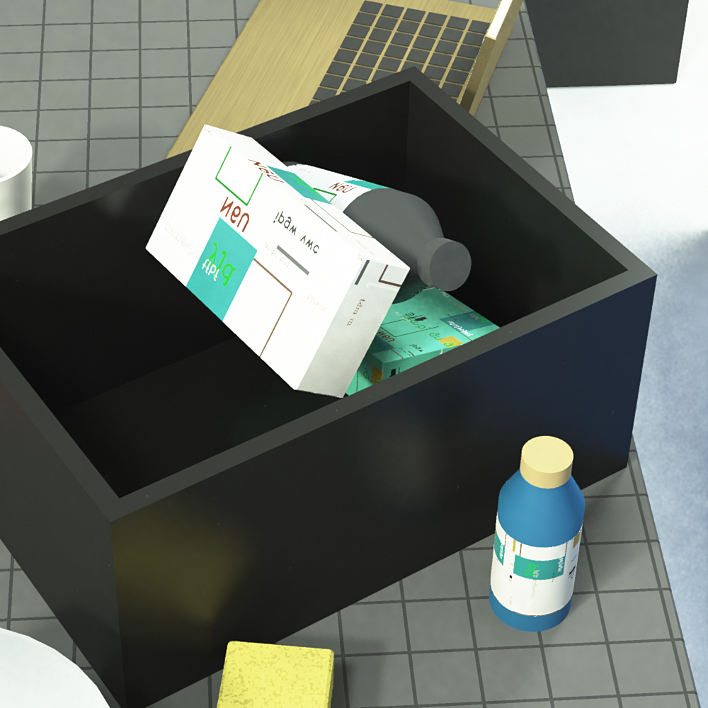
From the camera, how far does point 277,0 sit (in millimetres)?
1755

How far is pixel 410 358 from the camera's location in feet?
4.183

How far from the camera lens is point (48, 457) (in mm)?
1153

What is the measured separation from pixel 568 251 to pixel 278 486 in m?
0.270

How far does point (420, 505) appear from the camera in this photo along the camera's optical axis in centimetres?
126.1

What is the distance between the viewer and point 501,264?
139.0cm

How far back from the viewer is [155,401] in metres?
1.407

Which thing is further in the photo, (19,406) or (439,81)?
(439,81)

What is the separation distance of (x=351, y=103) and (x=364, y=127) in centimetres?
2.7

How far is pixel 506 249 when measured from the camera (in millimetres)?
1377

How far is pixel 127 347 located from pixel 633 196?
1.283 m

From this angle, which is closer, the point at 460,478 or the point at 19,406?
the point at 19,406

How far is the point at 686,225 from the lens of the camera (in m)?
2.524

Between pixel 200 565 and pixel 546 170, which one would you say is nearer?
pixel 200 565

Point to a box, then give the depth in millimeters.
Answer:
(276,262), 1233 millimeters

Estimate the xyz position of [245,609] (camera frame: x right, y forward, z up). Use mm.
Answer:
(-64, 1220, -152)

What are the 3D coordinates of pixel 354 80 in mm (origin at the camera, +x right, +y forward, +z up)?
(0, 1670, 222)

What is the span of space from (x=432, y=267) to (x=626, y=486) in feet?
0.799
